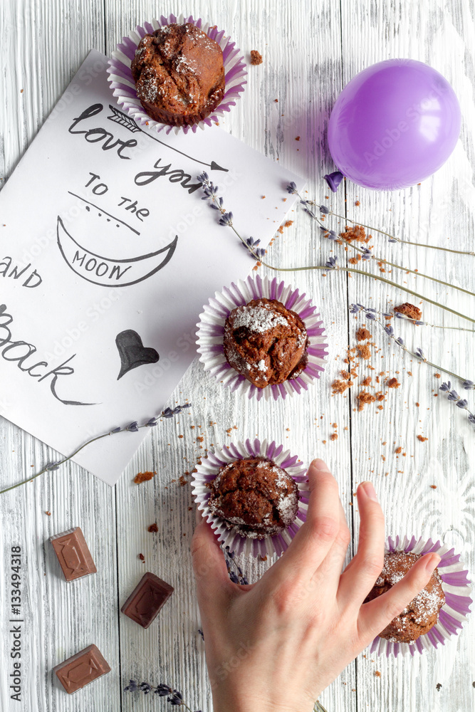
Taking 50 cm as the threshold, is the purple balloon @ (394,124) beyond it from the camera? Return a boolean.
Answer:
False
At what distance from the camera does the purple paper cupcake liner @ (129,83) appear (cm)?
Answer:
37.5 cm
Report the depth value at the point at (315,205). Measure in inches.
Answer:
15.4 in
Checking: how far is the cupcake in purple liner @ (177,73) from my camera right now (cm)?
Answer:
34.4 cm
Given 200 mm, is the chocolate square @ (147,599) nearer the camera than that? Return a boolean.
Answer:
False
